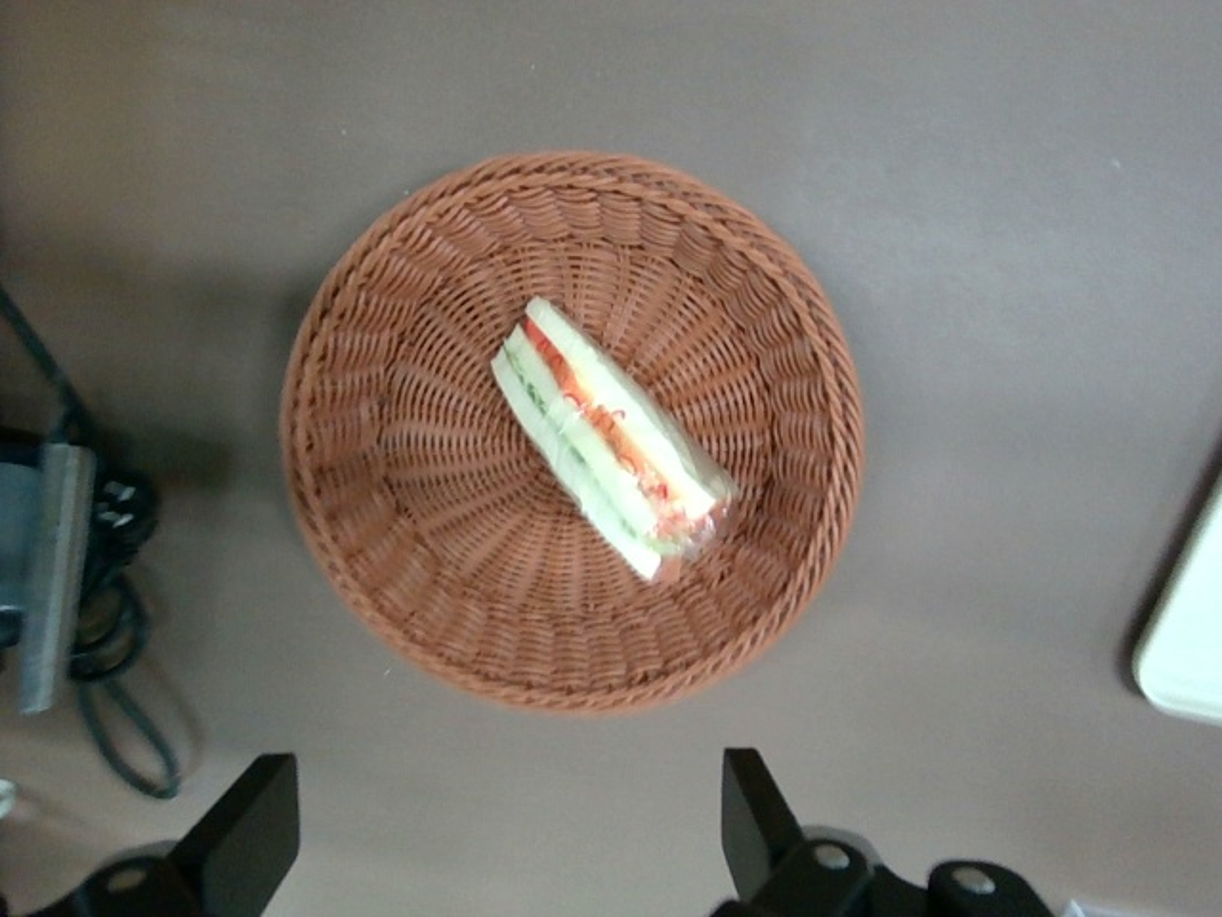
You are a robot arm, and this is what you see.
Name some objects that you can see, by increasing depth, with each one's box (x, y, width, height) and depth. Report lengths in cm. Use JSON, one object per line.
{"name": "wrapped sandwich", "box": [493, 298, 242, 283], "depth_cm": 31.2}
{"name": "brown wicker basket", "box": [281, 153, 582, 560], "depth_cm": 42.5}

